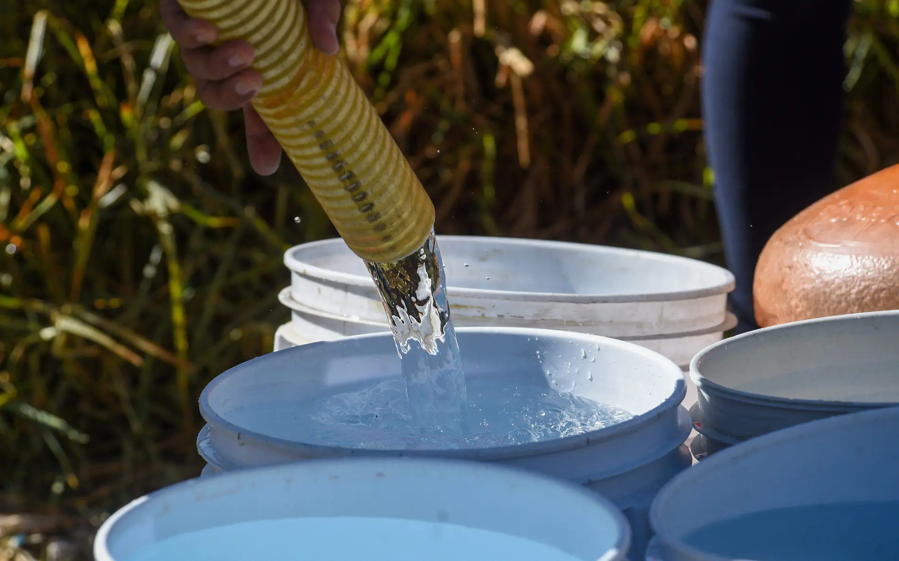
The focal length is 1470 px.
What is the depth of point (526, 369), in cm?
104.1
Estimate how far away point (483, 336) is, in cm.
103.7
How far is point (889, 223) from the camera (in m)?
1.045
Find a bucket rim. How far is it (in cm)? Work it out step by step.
Location: (462, 453)
Opposite edges: (203, 417), (685, 396)
Size in pixels = sqrt((685 - 203)^2 + (417 - 396)^2) = 482 px
Real size ≈ 26.1 cm
Distance from the camera = focal length * real size / size in pixels = 1470 * 26.1 / 482 = 79.6 cm
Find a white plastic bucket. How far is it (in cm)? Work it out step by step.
Location: (350, 327)
Opposite edges: (281, 327), (720, 338)
Size in pixels = sqrt((720 - 281)^2 + (338 - 327)^2) = 439 px
Real size ≈ 34.4 cm
Distance from the camera = focal length * real size / size in pixels = 1470 * 34.4 / 439 = 115.2 cm
